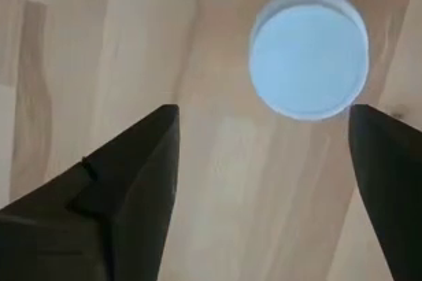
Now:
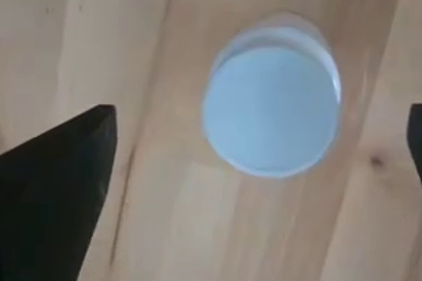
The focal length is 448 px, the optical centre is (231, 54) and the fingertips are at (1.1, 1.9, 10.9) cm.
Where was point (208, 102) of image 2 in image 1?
[256, 51]
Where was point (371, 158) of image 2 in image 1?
[393, 109]
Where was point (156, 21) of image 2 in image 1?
out of view
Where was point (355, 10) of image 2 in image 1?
out of view
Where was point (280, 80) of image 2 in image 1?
[316, 34]
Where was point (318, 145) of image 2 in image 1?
[347, 92]
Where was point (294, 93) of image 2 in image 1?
[330, 44]
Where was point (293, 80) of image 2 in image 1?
[328, 35]
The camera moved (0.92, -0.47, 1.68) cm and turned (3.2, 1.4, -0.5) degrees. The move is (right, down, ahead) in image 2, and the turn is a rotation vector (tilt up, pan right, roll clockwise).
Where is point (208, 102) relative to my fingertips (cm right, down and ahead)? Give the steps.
In image 1: (256, 51)
Lens distortion: small
With the camera's turn undone = (256, 51) rotated by (-3.2, -1.4, 0.5) degrees = (245, 76)
Parallax in x = 245 - 208 = 37 px
Pixels from centre = 245 - 231 = 14 px
Depth = (focal length × move right - pixels from centre × move ahead) / parallax = (448 × 0.92 - 14 × 1.68) / 37 = (412.16 - 23.52) / 37 = 388.64 / 37 = 10.5 cm
Right of the camera = (x - centre x) × depth / focal length = (208 - 231) × 10.5 / 448 = -0.5 cm
Down from the camera = (y - centre y) × depth / focal length = (102 - 54) × 10.5 / 448 = 1.1 cm
Offset = (right, down, depth) - fingertips = (-0.5, 1.1, 10.5) - (1.1, 1.9, 10.9) = (-1.6, -0.8, -0.4) cm
Between the fingers? yes
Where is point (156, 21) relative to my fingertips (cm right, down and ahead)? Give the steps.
In image 1: out of view, so can't triangulate
Estimated depth ≈ 18.6 cm
Right of the camera = (x - centre x) × depth / focal length = (156 - 231) × 18.6 / 448 = -3.1 cm
Down from the camera = (y - centre y) × depth / focal length = (21 - 54) × 18.6 / 448 = -1.4 cm
Offset = (right, down, depth) - fingertips = (-3.1, -1.4, 18.6) - (1.1, 1.9, 10.9) = (-4.2, -3.3, 7.7) cm
Between the fingers? no
